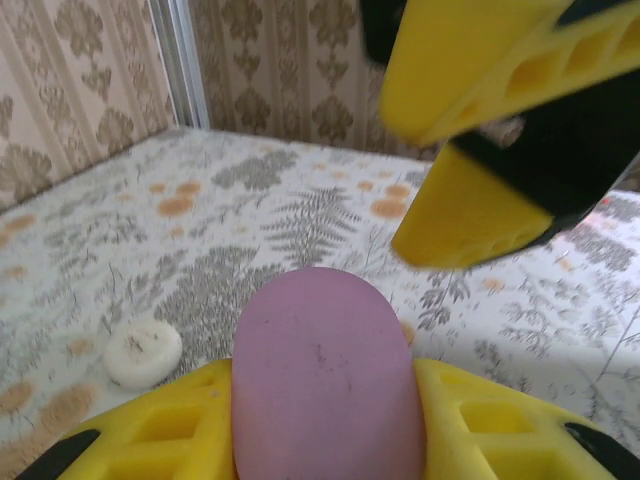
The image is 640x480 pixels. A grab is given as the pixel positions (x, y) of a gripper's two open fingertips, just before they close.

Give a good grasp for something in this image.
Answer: [[91, 386], [196, 334]]

